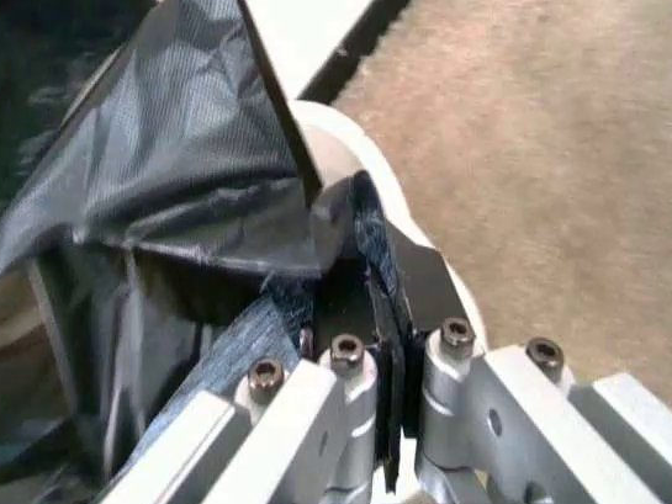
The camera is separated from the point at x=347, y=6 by 54.3cm.
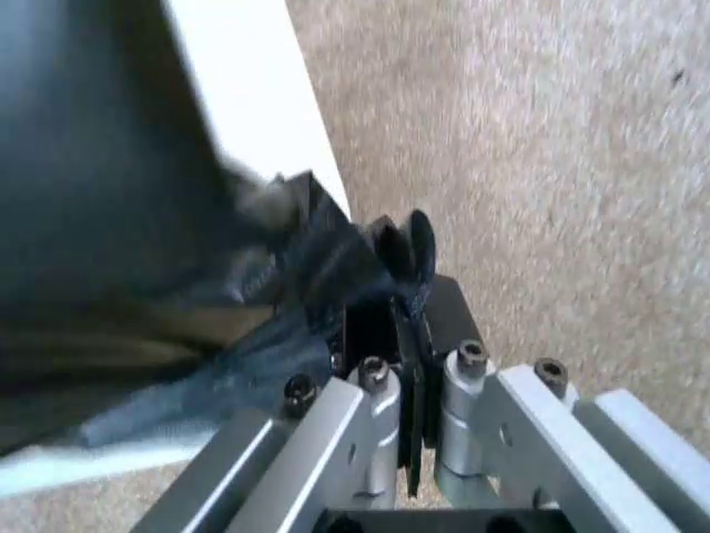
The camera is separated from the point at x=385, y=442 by 8.8cm.
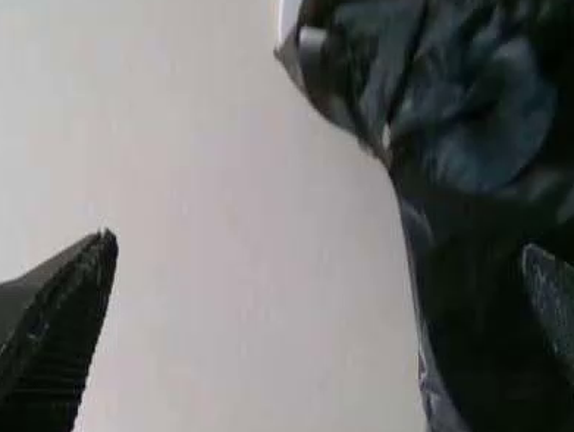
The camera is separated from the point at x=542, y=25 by 18.0cm.
